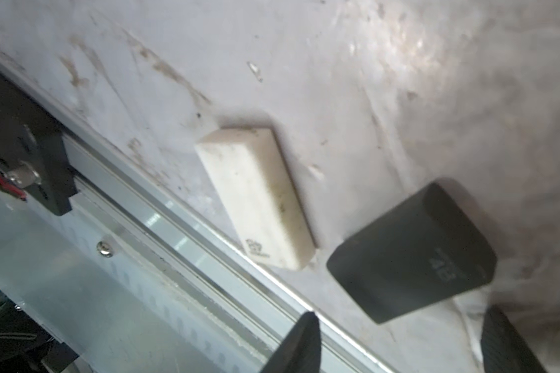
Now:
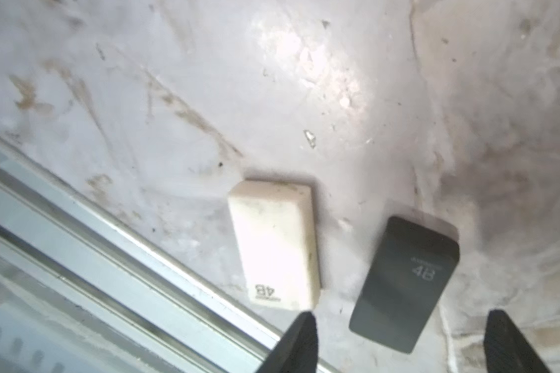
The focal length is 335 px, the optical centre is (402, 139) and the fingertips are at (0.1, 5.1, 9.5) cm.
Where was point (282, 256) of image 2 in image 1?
[254, 207]
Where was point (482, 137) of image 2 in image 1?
[433, 26]
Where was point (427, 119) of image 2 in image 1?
[359, 15]
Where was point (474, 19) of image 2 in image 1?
out of view
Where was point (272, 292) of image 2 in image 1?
[260, 247]
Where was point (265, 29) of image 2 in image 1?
out of view
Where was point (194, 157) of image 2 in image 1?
[179, 111]
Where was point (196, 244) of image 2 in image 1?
[210, 200]
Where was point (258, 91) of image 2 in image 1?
[198, 25]
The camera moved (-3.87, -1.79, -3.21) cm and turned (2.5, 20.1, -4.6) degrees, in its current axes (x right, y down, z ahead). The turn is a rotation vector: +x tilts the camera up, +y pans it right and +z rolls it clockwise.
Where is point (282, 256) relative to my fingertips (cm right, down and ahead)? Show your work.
Match in image 1: (254, 207)
Lens distortion: small
Without the rotation = (254, 207) rotated by (-2.5, -20.1, 4.6) degrees = (68, 222)
Shift in x = 68 - 282 = -214 px
Pixels from centre = 68 - 402 = -334 px
Depth = (focal length * move right - pixels from centre * move ahead) / shift = (335 * (-3.87) - (-334) * (-3.21)) / (-214) = (-1296.45 - 1072.14) / (-214) = -2368.59 / (-214) = 11.1 cm
Right of the camera ≈ -4.0 cm
Down from the camera ≈ 3.6 cm
Offset = (right, down, depth) - fingertips = (-4.0, 3.6, 11.1) - (0.1, 5.1, 9.5) = (-4.1, -1.5, 1.6) cm
If I closed now, would that point be between the fingertips? no
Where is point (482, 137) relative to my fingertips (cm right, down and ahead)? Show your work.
Match in image 1: (433, 26)
Lens distortion: small
Without the rotation = (433, 26) rotated by (-2.5, -20.1, 4.6) degrees = (323, 38)
Shift in x = 323 - 482 = -159 px
Pixels from centre = 323 - 402 = -79 px
Depth = (focal length * move right - pixels from centre * move ahead) / shift = (335 * (-3.87) - (-79) * (-3.21)) / (-159) = (-1296.45 - 253.59) / (-159) = -1550.04 / (-159) = 9.7 cm
Right of the camera = (x - centre x) * depth / focal length = (482 - 402) * 9.7 / 335 = 2.3 cm
Down from the camera = (y - centre y) * depth / focal length = (137 - 139) * 9.7 / 335 = -0.1 cm
Offset = (right, down, depth) - fingertips = (2.3, -0.1, 9.7) - (0.1, 5.1, 9.5) = (2.2, -5.2, 0.2) cm
If I closed now, would that point be between the fingertips? no
